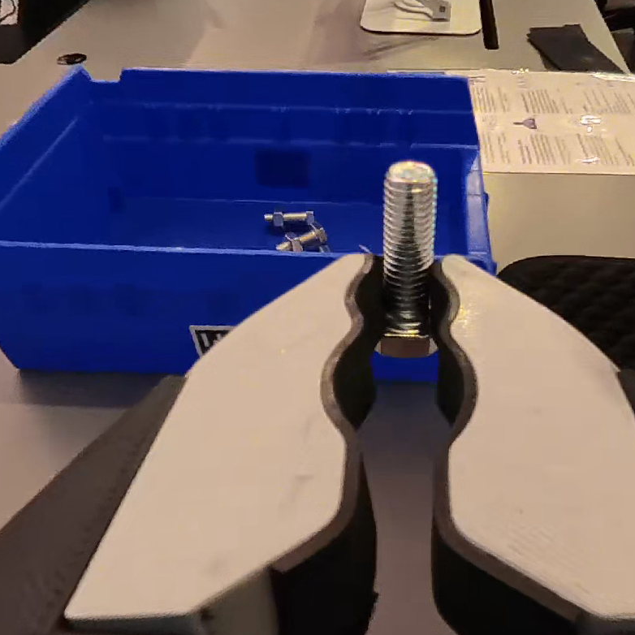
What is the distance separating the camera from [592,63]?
769 millimetres

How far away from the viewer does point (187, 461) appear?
0.08 meters

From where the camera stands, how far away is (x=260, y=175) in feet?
1.70

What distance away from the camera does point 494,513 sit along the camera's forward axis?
7.2 centimetres

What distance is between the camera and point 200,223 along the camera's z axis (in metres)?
0.52

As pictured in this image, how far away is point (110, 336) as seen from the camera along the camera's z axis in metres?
0.38

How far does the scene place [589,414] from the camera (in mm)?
83

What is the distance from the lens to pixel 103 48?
879 millimetres
